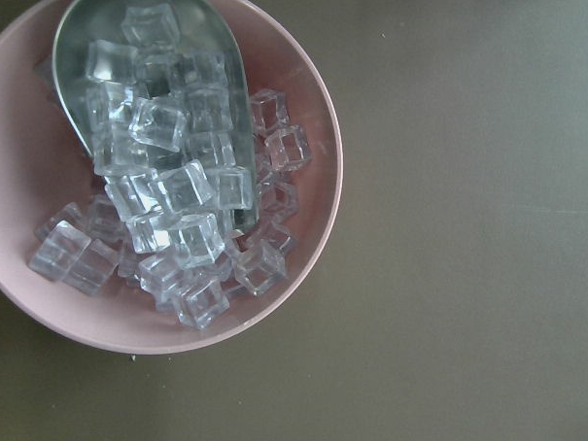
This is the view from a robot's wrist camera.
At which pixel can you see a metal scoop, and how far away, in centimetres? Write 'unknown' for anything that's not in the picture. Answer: (96,13), 22.9 centimetres
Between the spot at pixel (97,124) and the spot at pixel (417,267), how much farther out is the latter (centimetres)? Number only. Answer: 10.6
